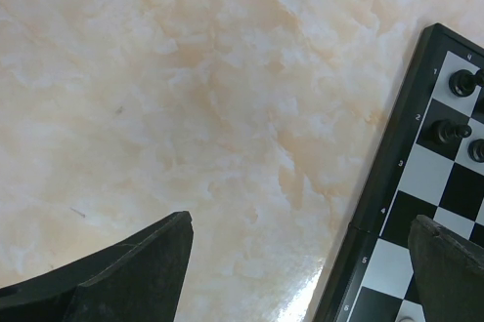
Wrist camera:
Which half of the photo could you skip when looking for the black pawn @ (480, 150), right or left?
left
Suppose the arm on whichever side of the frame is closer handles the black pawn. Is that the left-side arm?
no
